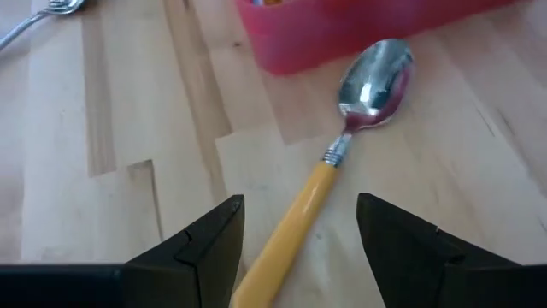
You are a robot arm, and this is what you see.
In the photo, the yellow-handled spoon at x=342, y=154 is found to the right of the gripper.
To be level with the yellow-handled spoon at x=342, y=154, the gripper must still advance 0.068 m.
